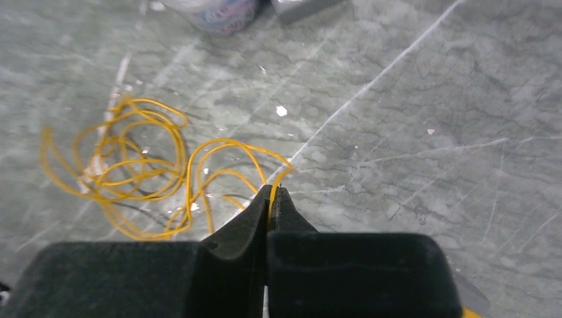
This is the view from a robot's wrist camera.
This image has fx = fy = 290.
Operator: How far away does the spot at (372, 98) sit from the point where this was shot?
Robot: 18.7cm
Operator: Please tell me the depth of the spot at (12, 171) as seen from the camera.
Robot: 22.5cm
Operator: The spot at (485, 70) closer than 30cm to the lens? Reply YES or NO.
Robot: YES
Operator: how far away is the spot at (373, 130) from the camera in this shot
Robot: 18.9cm
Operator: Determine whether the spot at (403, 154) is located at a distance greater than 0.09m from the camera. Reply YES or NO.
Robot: YES
